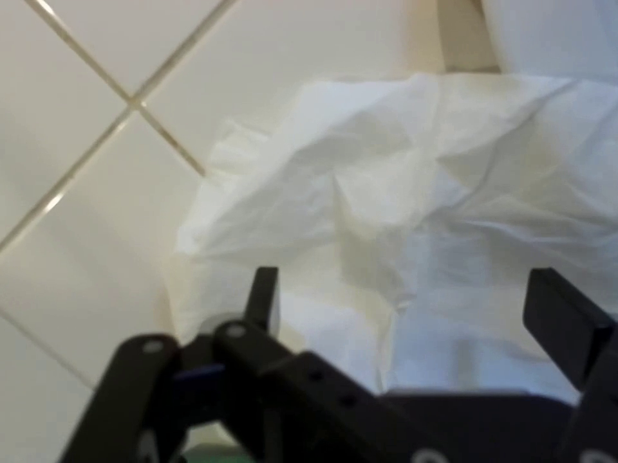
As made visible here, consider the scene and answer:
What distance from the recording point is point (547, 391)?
203mm

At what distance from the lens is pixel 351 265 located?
18.6 cm

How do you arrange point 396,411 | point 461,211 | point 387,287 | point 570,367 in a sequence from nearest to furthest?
point 396,411 < point 570,367 < point 461,211 < point 387,287

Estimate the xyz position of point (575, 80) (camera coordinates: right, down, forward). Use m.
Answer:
(0.081, -0.046, 0.143)

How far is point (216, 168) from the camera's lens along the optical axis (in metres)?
0.180

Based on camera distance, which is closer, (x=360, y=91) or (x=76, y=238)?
(x=360, y=91)

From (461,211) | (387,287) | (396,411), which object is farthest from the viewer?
(387,287)

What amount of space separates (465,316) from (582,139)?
0.082 meters

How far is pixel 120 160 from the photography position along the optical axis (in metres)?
0.181

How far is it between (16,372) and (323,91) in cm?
18.7

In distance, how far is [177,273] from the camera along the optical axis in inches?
7.30

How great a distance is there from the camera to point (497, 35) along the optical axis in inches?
5.65

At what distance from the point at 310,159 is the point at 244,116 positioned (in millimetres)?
30

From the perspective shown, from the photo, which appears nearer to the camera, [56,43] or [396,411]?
[396,411]

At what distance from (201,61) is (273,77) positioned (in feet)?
0.085

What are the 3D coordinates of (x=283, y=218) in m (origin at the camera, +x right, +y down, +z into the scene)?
(-0.009, -0.005, 0.176)

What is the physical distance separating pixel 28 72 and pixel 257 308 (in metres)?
0.124

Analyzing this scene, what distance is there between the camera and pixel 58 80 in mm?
172

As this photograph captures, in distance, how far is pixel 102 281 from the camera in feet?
0.654

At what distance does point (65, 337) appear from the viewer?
0.688 ft

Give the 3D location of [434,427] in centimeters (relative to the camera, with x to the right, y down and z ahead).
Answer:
(2.2, 3.4, 8.1)

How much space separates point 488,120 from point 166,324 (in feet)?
0.496

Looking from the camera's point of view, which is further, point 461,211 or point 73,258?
point 73,258
